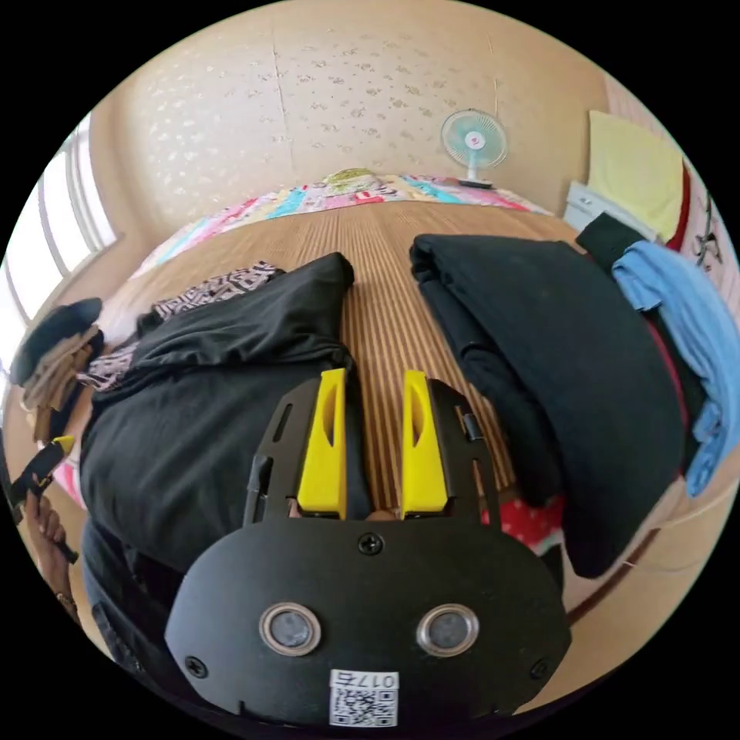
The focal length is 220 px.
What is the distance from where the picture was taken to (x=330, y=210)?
71.7 cm

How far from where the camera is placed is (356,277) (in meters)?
0.378

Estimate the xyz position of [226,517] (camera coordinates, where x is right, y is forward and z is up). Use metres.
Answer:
(-0.139, 0.156, -0.135)

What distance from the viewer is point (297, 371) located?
24.3 cm

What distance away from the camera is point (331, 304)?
0.979 feet

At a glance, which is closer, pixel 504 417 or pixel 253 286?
pixel 504 417

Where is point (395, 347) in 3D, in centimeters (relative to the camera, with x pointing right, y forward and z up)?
(3.1, 26.7, 3.8)

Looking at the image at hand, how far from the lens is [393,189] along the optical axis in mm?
914

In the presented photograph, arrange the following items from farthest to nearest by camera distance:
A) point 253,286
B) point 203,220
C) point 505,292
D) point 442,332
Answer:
point 203,220 → point 253,286 → point 442,332 → point 505,292

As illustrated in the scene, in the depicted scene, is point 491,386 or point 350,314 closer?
point 491,386

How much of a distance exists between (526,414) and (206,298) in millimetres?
562

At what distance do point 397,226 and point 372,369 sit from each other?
522 mm

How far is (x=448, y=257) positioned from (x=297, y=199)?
1297 millimetres

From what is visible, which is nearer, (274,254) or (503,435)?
(503,435)

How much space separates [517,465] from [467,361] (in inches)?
4.68

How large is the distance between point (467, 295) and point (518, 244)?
12.5 centimetres

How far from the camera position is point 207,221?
108.0 cm

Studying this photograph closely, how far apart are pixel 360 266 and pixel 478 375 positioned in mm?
324

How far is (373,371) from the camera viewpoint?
0.829ft

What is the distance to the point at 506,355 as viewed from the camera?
18.9 centimetres

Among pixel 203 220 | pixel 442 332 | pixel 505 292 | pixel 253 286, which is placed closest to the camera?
pixel 505 292

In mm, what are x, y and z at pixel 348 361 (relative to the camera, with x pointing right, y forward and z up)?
(-26, 247, 19)

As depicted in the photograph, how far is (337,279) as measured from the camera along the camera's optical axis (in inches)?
12.80
